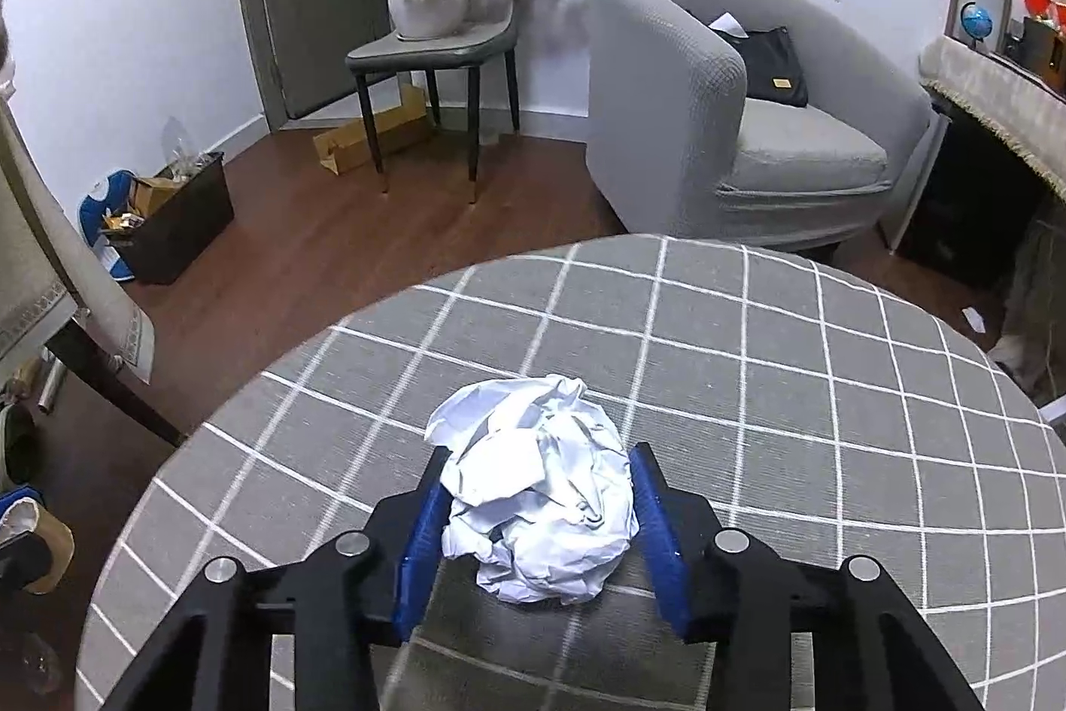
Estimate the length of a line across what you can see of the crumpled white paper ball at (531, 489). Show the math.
True size: about 4.2 cm
Opposite edges: (448, 494), (634, 485)
Size in the image = sqrt((634 - 448)^2 + (494 - 485)^2) = 186 px
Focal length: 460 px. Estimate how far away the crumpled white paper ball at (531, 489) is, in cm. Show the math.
Depth = focal length * true size / size in the image = 460 * 4.2 / 186 = 10.4 cm
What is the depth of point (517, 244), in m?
1.090
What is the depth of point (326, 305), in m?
0.956
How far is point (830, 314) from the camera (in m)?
0.187
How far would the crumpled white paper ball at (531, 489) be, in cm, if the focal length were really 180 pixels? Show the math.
Depth = focal length * true size / size in the image = 180 * 4.2 / 186 = 4.1 cm
